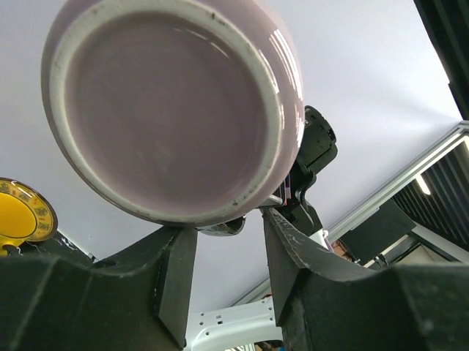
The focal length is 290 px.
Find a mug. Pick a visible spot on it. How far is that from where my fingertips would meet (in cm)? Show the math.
Where the fingertips would meet: at (231, 215), depth ≈ 14.9 cm
Mug: at (173, 96), depth ≈ 9.0 cm
Ahead = object depth − fingertip depth = 9.0 − 14.9 = -5.9 cm
Right of the fingertips ≈ -1.8 cm
Down from the fingertips ≈ -4.5 cm
Distance = √(ahead² + right² + down²) = √((-5.9)² + (-1.8)² + (-4.5)²) = 7.6 cm
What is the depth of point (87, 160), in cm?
10.0
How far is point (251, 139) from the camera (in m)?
0.10
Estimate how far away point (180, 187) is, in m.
0.10
